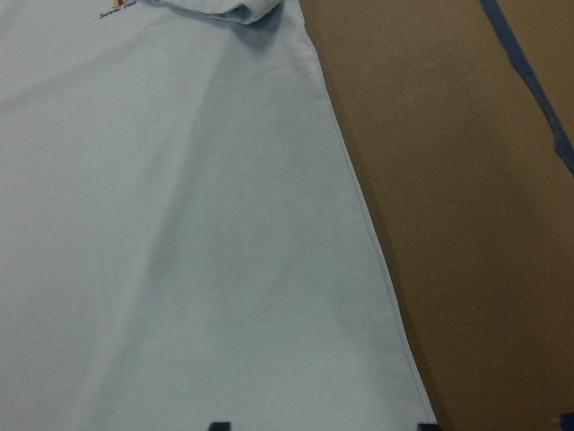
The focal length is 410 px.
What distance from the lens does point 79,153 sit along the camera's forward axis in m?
0.353

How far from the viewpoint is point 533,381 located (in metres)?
0.219

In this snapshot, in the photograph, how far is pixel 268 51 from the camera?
328mm

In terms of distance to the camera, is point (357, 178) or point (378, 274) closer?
point (378, 274)

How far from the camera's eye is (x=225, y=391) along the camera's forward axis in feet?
0.856

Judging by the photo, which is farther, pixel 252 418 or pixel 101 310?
pixel 101 310

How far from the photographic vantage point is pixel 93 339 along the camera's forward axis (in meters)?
0.298

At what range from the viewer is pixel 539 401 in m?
0.215

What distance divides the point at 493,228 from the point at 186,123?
9.16 inches

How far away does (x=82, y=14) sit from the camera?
0.404 metres

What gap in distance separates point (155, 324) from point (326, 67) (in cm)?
22.3

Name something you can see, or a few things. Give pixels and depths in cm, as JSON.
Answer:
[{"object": "shirt", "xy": [178, 251], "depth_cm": 29.8}]

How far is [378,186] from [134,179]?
0.190 metres

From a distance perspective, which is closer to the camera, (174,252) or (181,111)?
(174,252)

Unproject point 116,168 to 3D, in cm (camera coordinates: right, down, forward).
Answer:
(-14.0, -3.7, 33.7)

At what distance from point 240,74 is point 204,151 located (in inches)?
2.73

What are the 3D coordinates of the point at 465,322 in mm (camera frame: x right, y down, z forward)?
(101, 62, 235)

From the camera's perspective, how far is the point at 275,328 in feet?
0.864
